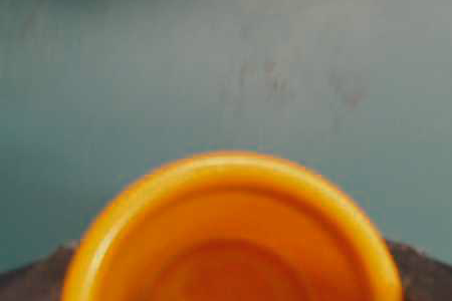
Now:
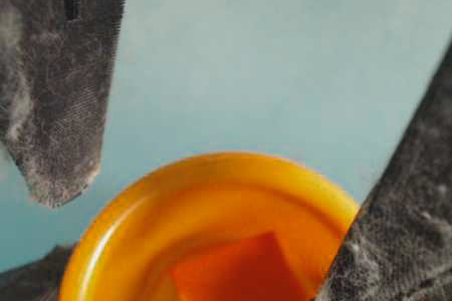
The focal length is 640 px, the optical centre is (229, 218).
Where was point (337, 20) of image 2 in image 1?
out of view
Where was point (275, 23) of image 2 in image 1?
out of view
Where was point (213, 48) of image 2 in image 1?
out of view
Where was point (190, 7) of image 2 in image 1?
out of view
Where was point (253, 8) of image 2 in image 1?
out of view
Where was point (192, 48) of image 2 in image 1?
out of view
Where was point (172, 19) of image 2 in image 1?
out of view
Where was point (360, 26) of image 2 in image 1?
out of view
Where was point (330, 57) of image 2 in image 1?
out of view
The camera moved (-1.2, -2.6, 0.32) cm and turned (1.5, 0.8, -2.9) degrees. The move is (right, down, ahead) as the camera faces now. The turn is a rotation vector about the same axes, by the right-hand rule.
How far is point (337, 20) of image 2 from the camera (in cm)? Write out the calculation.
Same point in image 1: out of view, so can't triangulate
Estimated depth ≈ 27.1 cm
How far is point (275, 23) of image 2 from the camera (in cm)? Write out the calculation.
Same point in image 1: out of view, so can't triangulate
Estimated depth ≈ 26.9 cm
